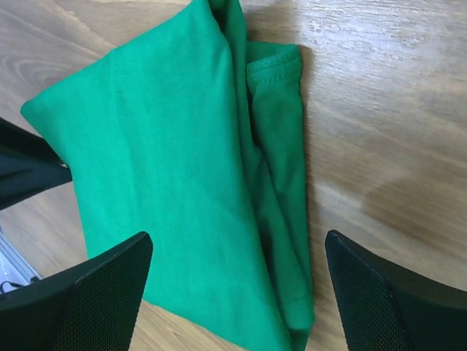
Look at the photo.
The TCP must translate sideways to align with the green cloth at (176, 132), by 3.5 cm left.
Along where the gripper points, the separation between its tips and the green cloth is 6.3 cm.
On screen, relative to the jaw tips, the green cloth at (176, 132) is higher.
